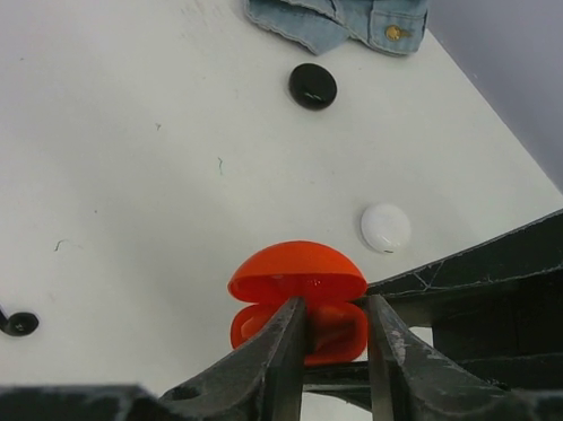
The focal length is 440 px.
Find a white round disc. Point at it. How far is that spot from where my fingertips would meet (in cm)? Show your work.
Where the fingertips would meet: at (334, 306), depth ≈ 14.9 cm
White round disc: at (383, 222), depth ≈ 40.1 cm
Ahead = object depth - fingertip depth = 40.1 - 14.9 = 25.2 cm
Right of the fingertips ≈ 4.1 cm
Down from the fingertips ≈ -4.3 cm
Distance = √(ahead² + right² + down²) = √(25.2² + 4.1² + (-4.3)²) = 25.9 cm
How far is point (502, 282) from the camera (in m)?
0.147
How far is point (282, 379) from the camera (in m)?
0.097
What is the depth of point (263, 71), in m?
0.432
